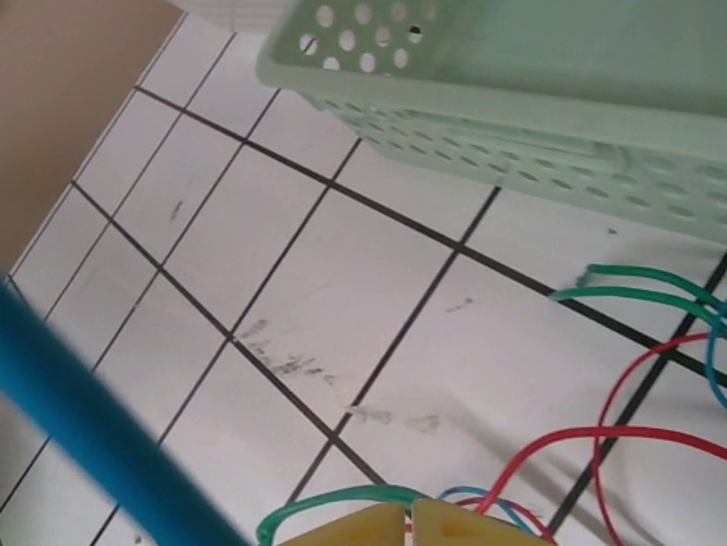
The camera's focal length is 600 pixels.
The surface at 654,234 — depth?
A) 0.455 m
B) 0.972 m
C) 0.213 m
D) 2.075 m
C
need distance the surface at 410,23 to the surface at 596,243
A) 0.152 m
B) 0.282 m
A
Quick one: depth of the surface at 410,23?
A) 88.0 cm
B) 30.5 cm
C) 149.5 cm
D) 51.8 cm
B
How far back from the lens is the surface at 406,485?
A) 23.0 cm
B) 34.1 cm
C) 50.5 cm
A
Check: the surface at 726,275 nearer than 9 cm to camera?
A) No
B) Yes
A
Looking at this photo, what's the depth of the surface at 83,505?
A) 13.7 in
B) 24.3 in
A
